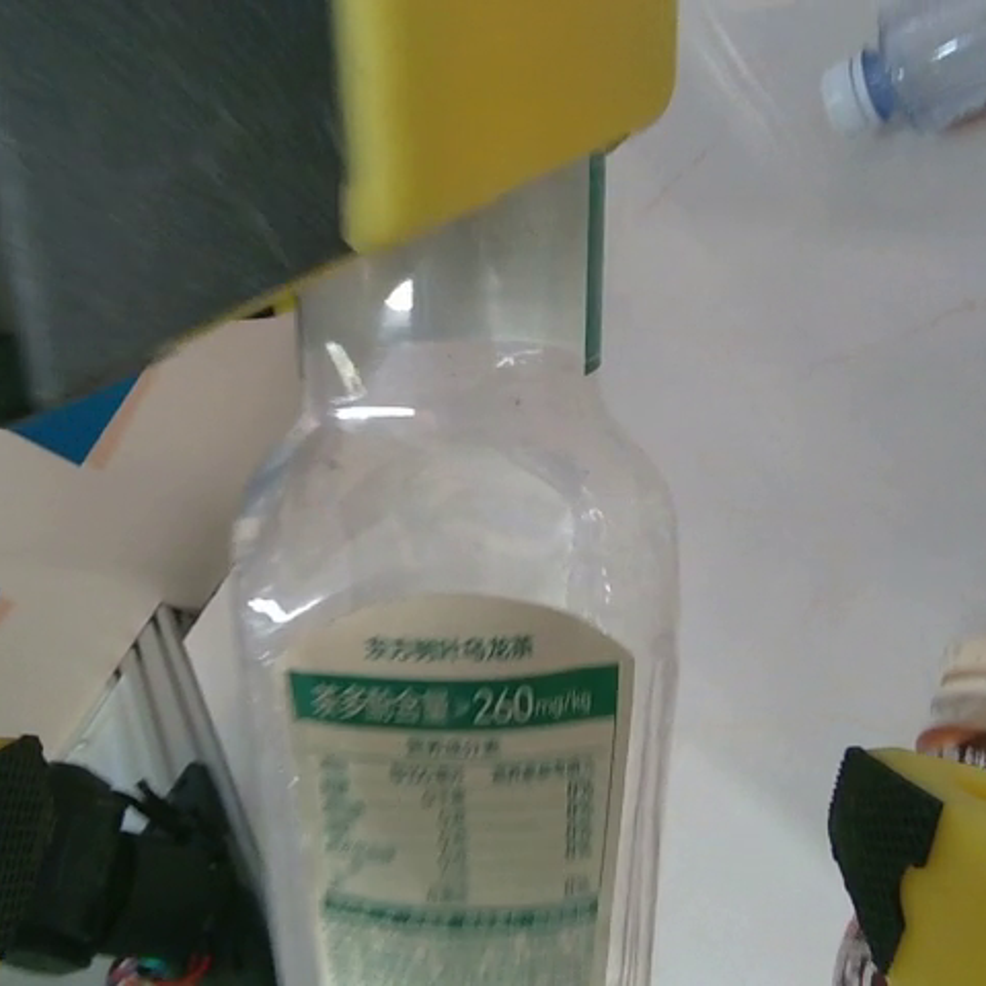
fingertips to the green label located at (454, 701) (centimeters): 1.0
